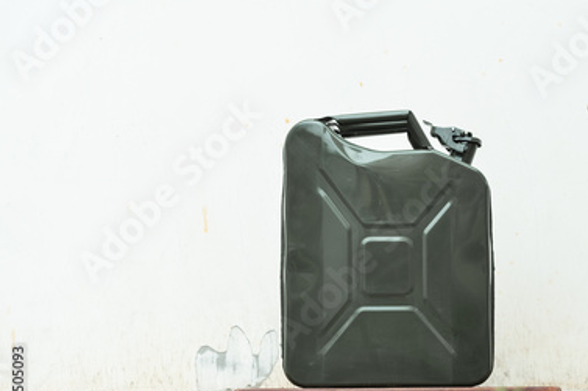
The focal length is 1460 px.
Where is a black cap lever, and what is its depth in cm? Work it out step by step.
Pixel: (456, 140)
Edges: (423, 122), (476, 151)
Apparent size = √((476 - 423)² + (151 - 122)²) = 60 px
Real size ≈ 9.4 cm
Depth = focal length × real size / apparent size = 1460 × 9.4 / 60 = 228.7 cm
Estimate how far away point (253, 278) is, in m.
2.677
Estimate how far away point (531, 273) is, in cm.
263.9
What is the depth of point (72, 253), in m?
2.701
